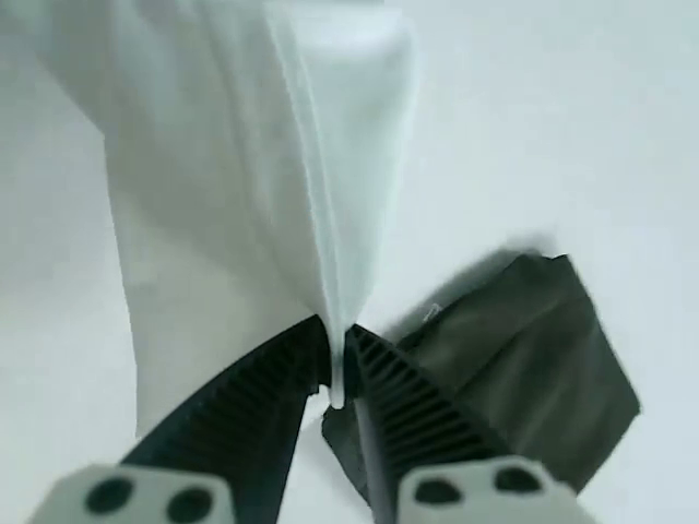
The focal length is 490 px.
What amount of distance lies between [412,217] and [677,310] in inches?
8.42

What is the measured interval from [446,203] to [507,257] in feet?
0.168

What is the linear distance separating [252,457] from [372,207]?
7.04 inches

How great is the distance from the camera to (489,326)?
0.884 feet

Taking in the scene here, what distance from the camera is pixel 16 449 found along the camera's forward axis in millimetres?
209

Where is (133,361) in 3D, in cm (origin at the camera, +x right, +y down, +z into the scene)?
(-10.0, 4.4, 22.0)

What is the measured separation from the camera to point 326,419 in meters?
0.243

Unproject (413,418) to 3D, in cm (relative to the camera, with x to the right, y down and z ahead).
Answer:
(1.0, 3.0, 9.4)

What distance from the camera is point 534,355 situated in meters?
0.280

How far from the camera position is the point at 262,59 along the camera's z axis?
0.210 meters

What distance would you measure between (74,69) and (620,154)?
29.3 cm

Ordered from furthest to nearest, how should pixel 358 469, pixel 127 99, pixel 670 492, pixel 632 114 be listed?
pixel 670 492 > pixel 632 114 > pixel 358 469 > pixel 127 99

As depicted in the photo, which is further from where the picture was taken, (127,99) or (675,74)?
(675,74)

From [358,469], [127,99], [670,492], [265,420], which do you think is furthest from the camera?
[670,492]

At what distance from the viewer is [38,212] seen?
0.200m

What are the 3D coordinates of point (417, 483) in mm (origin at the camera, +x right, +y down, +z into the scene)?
(9, 33, 75)

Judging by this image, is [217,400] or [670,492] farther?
[670,492]

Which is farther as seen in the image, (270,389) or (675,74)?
(675,74)

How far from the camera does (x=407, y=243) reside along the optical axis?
260 millimetres

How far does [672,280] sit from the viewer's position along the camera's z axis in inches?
13.09

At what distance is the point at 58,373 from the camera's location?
211mm

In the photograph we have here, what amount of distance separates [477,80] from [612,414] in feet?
0.715

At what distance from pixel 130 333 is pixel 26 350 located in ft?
0.131
